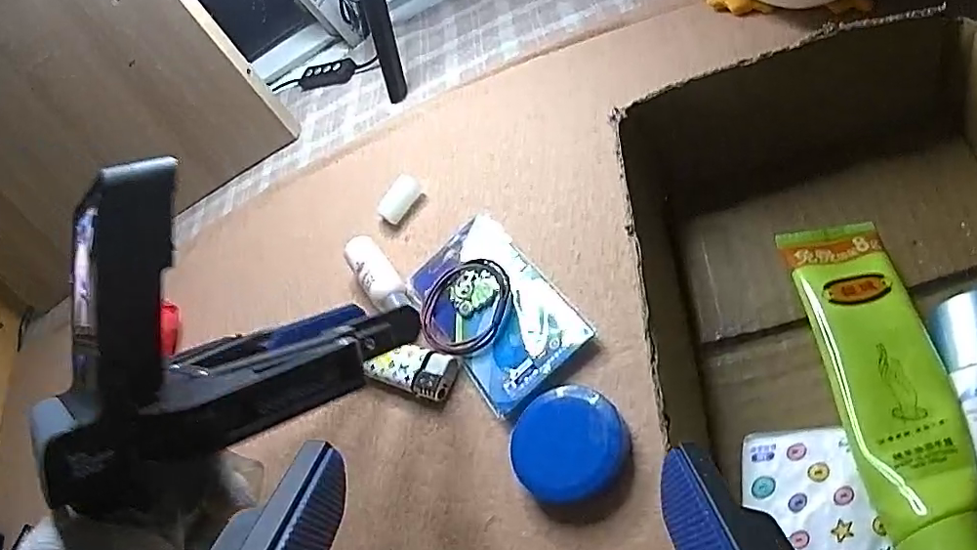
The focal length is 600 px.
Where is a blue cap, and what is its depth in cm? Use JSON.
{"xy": [570, 440], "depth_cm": 24.3}
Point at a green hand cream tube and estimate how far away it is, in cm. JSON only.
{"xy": [906, 427], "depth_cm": 15.7}
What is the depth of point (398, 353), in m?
0.315
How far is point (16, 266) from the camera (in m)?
0.630
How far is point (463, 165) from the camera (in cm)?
37.5
